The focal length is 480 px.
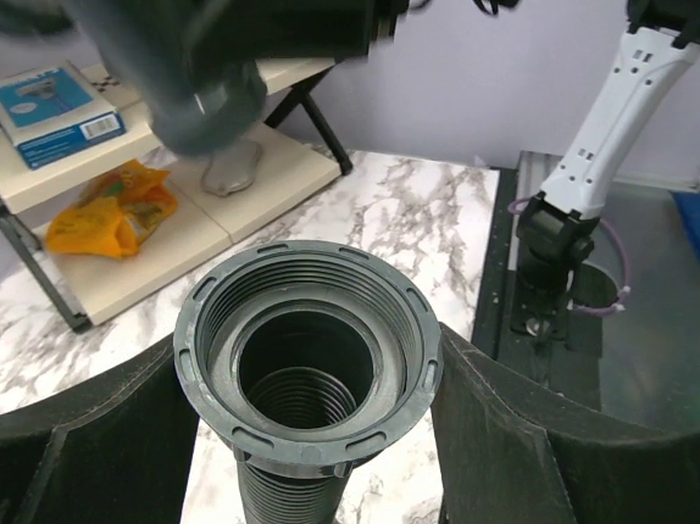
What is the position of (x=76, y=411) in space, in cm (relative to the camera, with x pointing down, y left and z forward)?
(2.6, 4.7, 7.9)

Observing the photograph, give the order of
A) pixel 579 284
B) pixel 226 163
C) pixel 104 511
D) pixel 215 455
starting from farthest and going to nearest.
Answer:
pixel 226 163, pixel 579 284, pixel 215 455, pixel 104 511

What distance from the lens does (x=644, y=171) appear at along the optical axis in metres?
0.831

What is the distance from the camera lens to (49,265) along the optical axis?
715mm

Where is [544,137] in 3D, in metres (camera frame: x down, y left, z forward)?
(-0.220, -0.343, 0.853)

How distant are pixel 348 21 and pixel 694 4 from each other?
1.307ft

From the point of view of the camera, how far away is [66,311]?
2.072ft

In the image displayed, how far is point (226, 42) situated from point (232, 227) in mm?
570

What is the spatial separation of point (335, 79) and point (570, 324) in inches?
23.34

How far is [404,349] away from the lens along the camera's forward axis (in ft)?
0.439

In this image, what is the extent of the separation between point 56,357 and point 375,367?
63.8 cm

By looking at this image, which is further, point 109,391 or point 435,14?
point 435,14

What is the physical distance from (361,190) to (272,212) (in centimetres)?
16.5

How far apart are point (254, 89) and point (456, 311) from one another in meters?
0.504

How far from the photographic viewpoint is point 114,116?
1.789 feet

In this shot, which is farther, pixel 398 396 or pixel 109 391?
pixel 398 396

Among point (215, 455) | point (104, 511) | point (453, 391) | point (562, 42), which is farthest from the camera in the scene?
point (562, 42)

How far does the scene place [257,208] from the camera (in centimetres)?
77.4

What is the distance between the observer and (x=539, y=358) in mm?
602

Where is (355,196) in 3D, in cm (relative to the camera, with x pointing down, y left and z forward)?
(-11.2, -0.9, 83.0)

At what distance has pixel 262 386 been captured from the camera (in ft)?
0.515

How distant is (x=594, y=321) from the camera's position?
0.637 meters

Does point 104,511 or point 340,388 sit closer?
point 104,511
